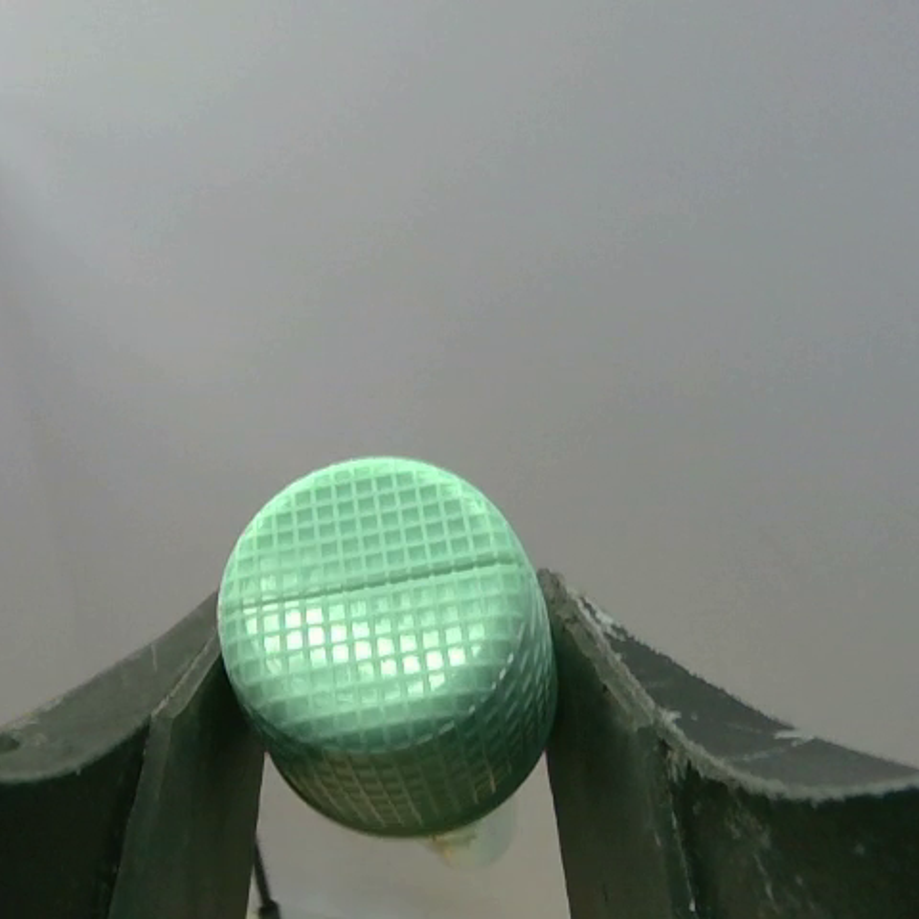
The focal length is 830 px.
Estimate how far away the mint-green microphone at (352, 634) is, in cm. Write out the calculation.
Actual size: about 4.5 cm
Edges: (221, 590), (553, 701)
Size in pixels = sqrt((553 - 221)^2 + (701 - 590)^2) = 350 px
Depth = focal length * actual size / size in pixels = 830 * 4.5 / 350 = 10.7 cm
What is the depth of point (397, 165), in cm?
62.5
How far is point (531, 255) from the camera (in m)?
0.60
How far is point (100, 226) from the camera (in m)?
0.77
